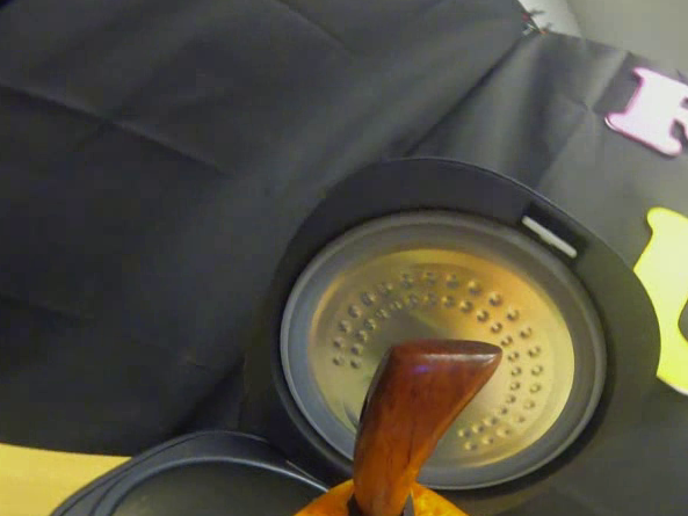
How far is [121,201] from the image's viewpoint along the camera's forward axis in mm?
548

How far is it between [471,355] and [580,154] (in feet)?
2.71

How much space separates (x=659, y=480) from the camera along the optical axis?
13.99 inches

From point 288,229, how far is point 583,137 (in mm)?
706

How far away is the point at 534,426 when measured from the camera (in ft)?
0.58

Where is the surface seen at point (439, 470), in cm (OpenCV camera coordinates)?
(5.7, 14.6, 18.9)

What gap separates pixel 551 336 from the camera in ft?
0.56

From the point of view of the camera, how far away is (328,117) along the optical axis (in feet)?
2.36

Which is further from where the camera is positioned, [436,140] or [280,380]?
[436,140]

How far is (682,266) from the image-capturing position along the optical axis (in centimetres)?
48.6

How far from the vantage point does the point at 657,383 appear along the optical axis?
1.418ft

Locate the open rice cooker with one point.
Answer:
(196, 504)

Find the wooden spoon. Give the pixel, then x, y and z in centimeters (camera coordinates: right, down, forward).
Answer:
(411, 412), at (1.7, 4.4, 8.5)

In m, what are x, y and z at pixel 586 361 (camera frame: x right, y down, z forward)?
(0.132, 0.058, 0.164)

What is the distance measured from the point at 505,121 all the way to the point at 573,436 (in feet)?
2.78

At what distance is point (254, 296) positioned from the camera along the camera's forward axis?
0.76m

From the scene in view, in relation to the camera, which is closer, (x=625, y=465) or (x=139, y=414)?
(x=625, y=465)

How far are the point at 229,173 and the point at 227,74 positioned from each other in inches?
8.51

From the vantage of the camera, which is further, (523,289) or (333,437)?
(333,437)
